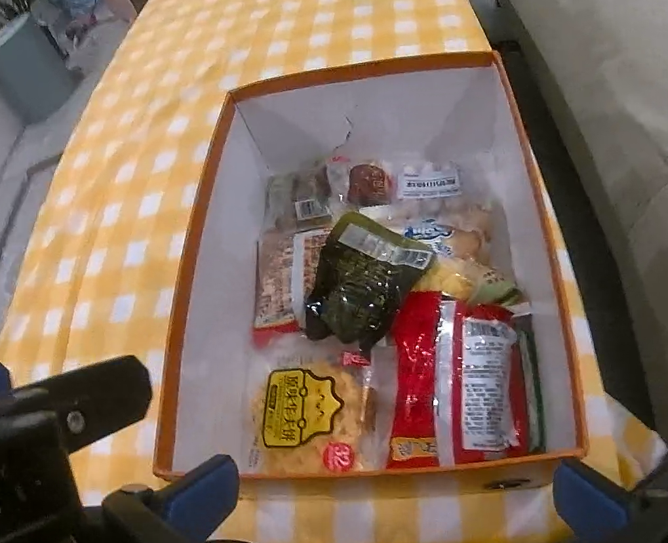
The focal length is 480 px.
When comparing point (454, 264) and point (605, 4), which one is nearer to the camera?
point (454, 264)

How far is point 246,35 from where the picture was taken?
2.116ft

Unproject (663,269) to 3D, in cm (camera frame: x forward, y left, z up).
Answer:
(45.2, -35.6, 1.4)

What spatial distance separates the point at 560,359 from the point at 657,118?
1.324 ft

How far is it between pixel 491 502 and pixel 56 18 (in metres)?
2.844

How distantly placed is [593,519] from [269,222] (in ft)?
1.172

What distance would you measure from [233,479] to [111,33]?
2281 mm

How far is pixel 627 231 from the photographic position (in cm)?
52.9

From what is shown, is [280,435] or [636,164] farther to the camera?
[636,164]

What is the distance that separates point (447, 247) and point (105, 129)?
52.1 centimetres

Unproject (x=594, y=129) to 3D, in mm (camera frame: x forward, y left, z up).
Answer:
(590, -348, 208)

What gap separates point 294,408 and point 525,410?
0.481 feet

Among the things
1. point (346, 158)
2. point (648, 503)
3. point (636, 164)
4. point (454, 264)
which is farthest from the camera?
point (636, 164)

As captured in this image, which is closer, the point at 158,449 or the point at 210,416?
the point at 158,449

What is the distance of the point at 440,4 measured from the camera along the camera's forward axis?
57.9 centimetres

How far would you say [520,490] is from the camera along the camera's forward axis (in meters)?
0.271

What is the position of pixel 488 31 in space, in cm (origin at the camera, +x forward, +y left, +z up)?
(124.4, -41.3, 70.3)

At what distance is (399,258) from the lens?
327 mm

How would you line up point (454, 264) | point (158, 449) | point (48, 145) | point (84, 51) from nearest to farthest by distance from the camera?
point (158, 449) < point (454, 264) < point (48, 145) < point (84, 51)

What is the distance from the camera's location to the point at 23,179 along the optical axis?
1.406m

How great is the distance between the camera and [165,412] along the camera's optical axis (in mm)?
244

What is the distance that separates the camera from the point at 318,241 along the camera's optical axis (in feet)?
1.224

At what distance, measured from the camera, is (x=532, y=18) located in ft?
2.491
